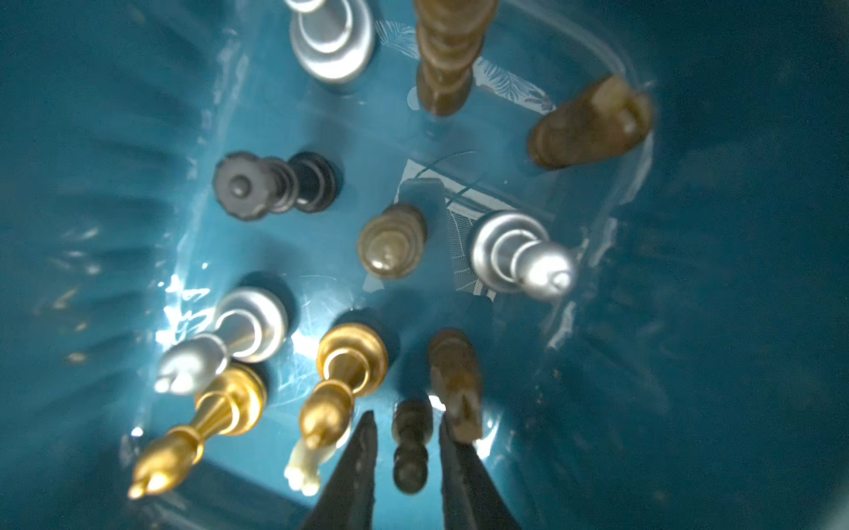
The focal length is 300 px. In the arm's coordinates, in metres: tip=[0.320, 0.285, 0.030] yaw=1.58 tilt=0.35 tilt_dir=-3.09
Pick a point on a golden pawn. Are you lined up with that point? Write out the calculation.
Golden pawn: pixel (352, 363)
Where the gripper would land: (413, 428)
Offset right in the picture ≈ -0.020 m
Offset up in the picture ≈ 0.019 m
Picture right, in the arm's axes = (cos(yaw), sin(yaw)) = (cos(1.58), sin(1.58)) = (-0.009, 1.000)
Picture up, in the arm's axes = (-sin(yaw), cos(yaw)) = (-1.000, -0.009)
Move = offset right × picture right + offset up × picture up = -0.020 × (-0.009, 1.000) + 0.019 × (-1.000, -0.009) = (-0.019, -0.020) m
New position = tip + move = (0.320, 0.285) + (-0.019, -0.020) = (0.301, 0.265) m
Length of the move = √((-0.019)² + (-0.020)²) = 0.028 m
Lined up (within 0.02 m)? 0.028 ≥ 0.02, so no
